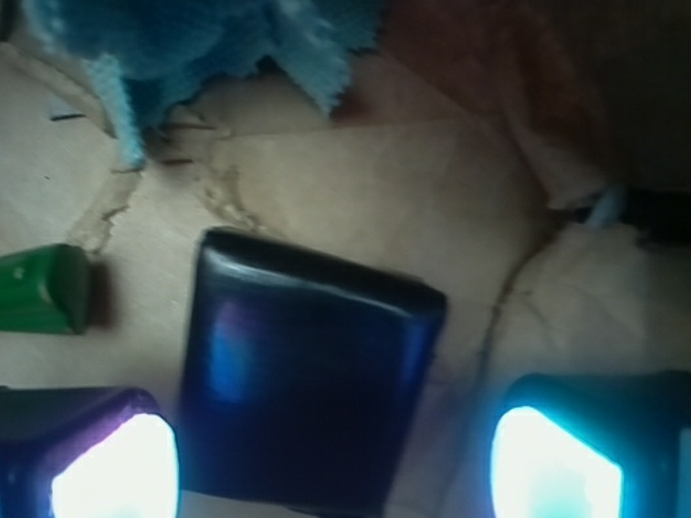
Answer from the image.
Which is closer: the spot at <419, 134>, the spot at <356, 504>?
A: the spot at <419, 134>
B: the spot at <356, 504>
B
What distance is the black box at <307, 376> from the camera at?
A: 5 centimetres
B: 7 centimetres
B
Is the spot at <224, 183> more than 20 centimetres from where the picture was taken?
A: Yes
B: No
B
Depth reading at the spot at <529, 258>?
A: 18 centimetres
B: 10 centimetres
B
please estimate depth for the spot at <191, 399>
A: 28 centimetres
B: 18 centimetres
C: 11 centimetres
D: 7 centimetres
D
Calculate the distance from the spot at <149, 51> to the black box at <307, 376>.
A: 11 centimetres
B: 3 centimetres
C: 2 centimetres
D: 6 centimetres
D
What distance is there between the spot at <442, 312> and the spot at <419, 134>?
A: 5 centimetres
B: 9 centimetres
A
